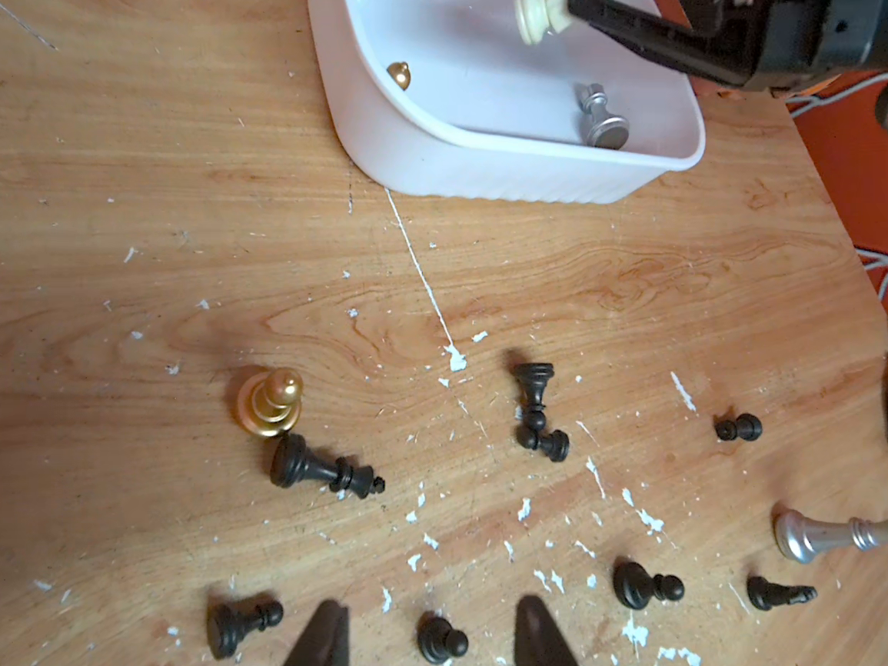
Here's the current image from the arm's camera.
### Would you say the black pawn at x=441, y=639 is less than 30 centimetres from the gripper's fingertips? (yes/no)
Yes

